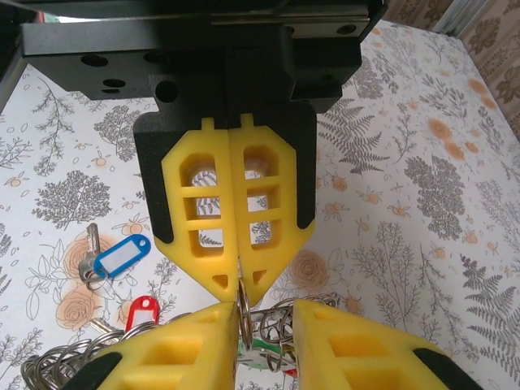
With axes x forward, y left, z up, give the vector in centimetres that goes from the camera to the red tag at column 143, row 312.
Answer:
(25.3, 9.6, -9.5)
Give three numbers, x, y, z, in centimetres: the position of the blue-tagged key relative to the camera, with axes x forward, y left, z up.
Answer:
(27.2, 11.6, -4.9)
